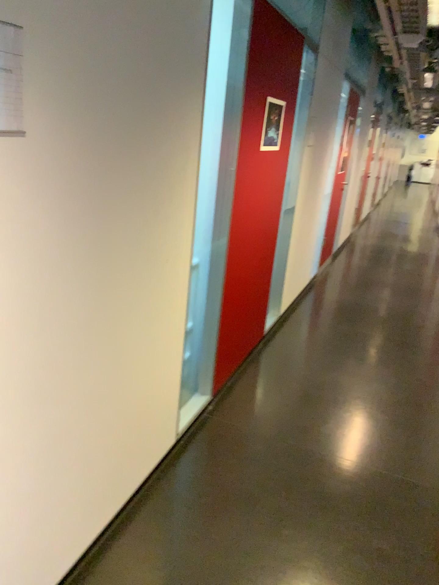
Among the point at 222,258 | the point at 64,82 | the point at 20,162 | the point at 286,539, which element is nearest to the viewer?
the point at 20,162

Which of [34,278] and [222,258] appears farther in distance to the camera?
[222,258]

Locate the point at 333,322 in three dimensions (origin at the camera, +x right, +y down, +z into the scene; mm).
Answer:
(1031, 323, 4352)

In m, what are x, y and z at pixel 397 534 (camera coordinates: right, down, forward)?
(0.76, 1.05, 2.06)

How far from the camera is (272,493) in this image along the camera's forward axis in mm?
2213

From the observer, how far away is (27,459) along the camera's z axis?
1.30m

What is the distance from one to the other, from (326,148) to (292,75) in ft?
4.39

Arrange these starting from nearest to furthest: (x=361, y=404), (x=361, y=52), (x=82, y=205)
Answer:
1. (x=82, y=205)
2. (x=361, y=404)
3. (x=361, y=52)

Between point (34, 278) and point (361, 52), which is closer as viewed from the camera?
point (34, 278)

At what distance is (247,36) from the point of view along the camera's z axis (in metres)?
2.32

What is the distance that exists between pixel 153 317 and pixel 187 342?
2.64ft

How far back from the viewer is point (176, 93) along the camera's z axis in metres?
1.71

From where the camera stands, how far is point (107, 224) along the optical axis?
1463 millimetres

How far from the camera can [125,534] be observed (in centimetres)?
191

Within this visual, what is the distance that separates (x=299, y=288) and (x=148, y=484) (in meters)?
2.92

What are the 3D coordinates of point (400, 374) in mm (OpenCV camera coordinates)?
(1313, 642, 3520)

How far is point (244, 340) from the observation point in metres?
3.26

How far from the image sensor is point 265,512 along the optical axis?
6.90ft

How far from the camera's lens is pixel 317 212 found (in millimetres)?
4281

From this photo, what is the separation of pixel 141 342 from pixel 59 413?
0.49m

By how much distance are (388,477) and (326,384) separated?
3.06 ft

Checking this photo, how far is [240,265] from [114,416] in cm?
122

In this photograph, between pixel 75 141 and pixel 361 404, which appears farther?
pixel 361 404
